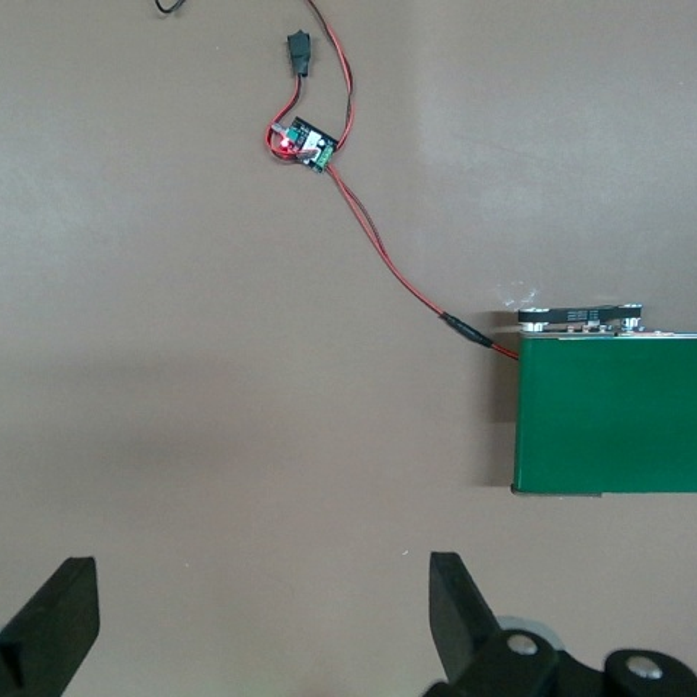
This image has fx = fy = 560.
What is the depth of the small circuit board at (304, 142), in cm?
54.9
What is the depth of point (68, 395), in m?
0.619
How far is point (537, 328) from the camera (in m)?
0.514
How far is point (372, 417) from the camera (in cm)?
60.2
